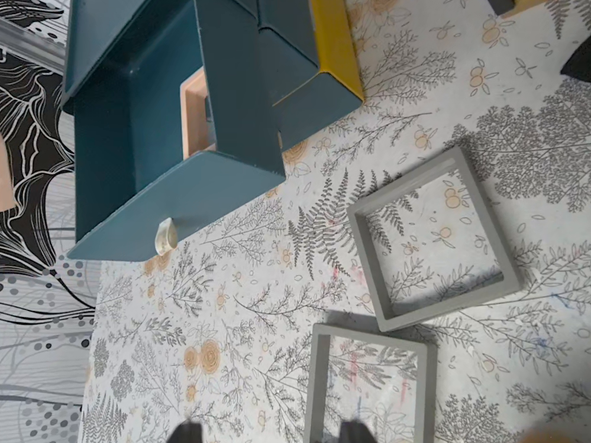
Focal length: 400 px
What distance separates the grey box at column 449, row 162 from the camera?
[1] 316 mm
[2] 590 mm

1

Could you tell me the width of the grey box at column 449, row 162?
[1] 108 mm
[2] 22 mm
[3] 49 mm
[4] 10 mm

1

